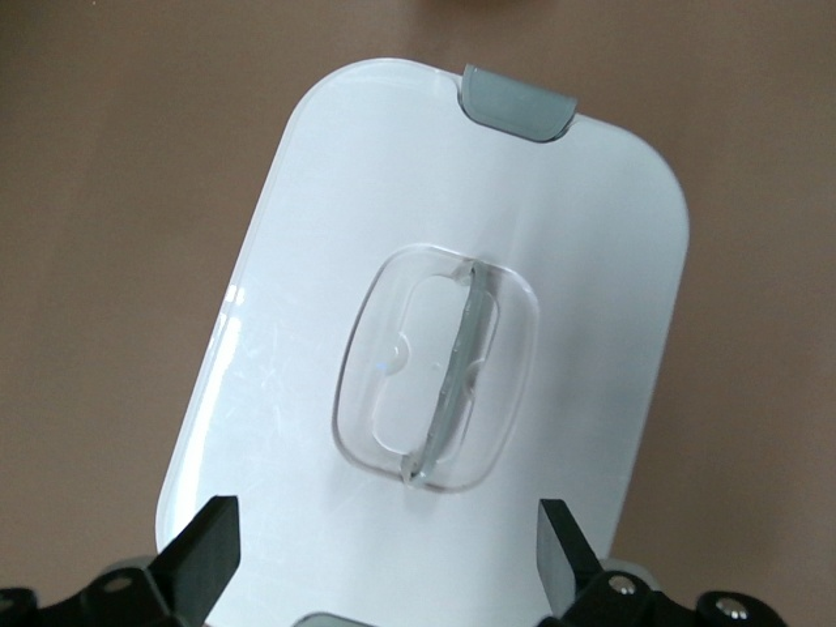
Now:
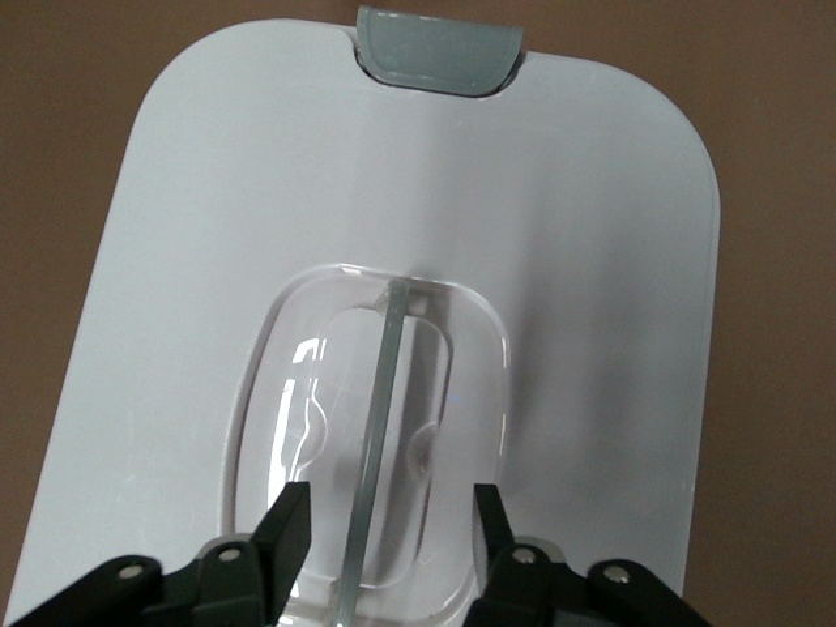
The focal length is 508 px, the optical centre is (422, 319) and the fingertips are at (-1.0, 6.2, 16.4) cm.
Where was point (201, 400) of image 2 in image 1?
[324, 325]
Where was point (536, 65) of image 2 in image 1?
[581, 126]
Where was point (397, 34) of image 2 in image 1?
[490, 88]
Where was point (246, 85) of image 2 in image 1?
[377, 107]
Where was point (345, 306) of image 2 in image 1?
[430, 273]
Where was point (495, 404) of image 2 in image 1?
[524, 352]
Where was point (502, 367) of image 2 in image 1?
[531, 328]
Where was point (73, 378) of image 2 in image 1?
[236, 296]
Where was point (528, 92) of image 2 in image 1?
[573, 143]
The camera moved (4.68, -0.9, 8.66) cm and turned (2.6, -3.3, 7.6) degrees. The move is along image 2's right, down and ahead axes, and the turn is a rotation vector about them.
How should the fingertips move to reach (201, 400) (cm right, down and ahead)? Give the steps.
Match in image 1: (324, 325)
Lens distortion: small
Without the rotation = (324, 325) rotated by (-2.6, 3.3, -7.6) degrees = (357, 359)
Shift in x = 357 - 201 = 156 px
Pixels from centre = 357 - 422 = -65 px
Depth = (focal length · move right - pixels from centre · move ahead) / shift = (508 · 4.68 - (-65) · 8.66) / 156 = (2377.44 - (-562.9)) / 156 = 2940.34 / 156 = 18.8 cm
Right of the camera = (x - centre x) · depth / focal length = (201 - 422) · 18.8 / 508 = -8.2 cm
Down from the camera = (y - centre y) · depth / focal length = (400 - 319) · 18.8 / 508 = 3.0 cm
Offset = (right, down, depth) - fingertips = (-8.2, 3.0, 18.8) - (-1.0, 6.2, 16.4) = (-7.2, -3.2, 2.4) cm
Between the fingers? no
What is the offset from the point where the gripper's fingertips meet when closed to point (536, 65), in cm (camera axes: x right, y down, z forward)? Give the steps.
Match in image 1: (581, 126)
Lens distortion: small
Without the rotation = (581, 126) rotated by (-2.6, 3.3, -7.6) degrees = (585, 127)
Shift in y = 127 - 65 = 62 px
Pixels from centre = 127 - 319 = -192 px
Depth = (focal length · move down - pixels from centre · move ahead) / shift = (508 · (-0.9) - (-192) · 8.66) / 62 = (-457.2 - (-1662.72)) / 62 = 1205.52 / 62 = 19.4 cm
Right of the camera = (x - centre x) · depth / focal length = (536 - 422) · 19.4 / 508 = 4.4 cm
Down from the camera = (y - centre y) · depth / focal length = (65 - 319) · 19.4 / 508 = -9.7 cm
Offset = (right, down, depth) - fingertips = (4.4, -9.7, 19.4) - (-1.0, 6.2, 16.4) = (5.4, -15.9, 3.0) cm
Between the fingers? no
